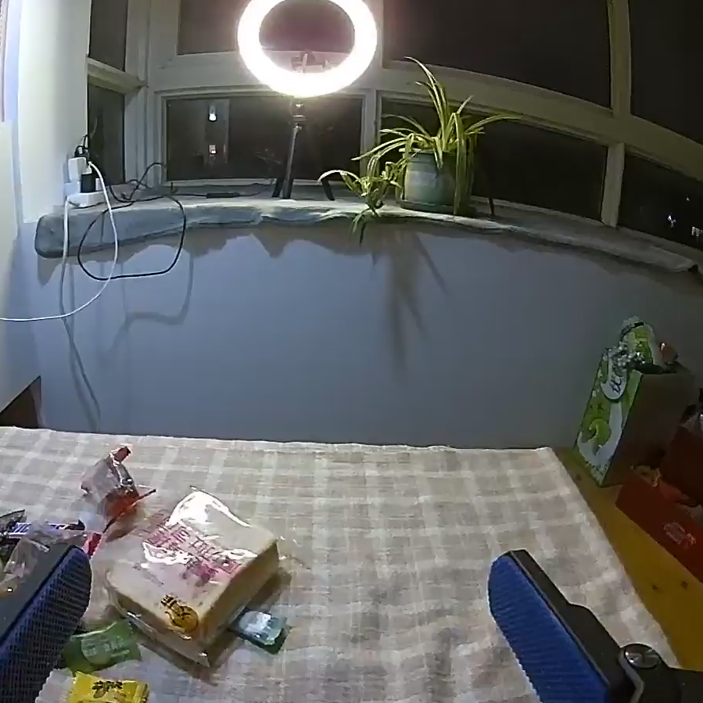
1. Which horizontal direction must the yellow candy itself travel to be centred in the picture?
Right
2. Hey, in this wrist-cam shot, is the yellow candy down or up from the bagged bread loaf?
Down
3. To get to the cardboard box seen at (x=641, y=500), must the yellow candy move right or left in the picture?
Right
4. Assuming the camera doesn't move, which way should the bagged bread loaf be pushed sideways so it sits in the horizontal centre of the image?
Right
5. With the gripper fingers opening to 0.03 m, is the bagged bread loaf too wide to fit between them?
Yes
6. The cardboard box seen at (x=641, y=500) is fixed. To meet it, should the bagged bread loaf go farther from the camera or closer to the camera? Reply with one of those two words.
Farther
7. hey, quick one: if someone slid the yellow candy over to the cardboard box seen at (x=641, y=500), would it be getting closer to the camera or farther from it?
Farther
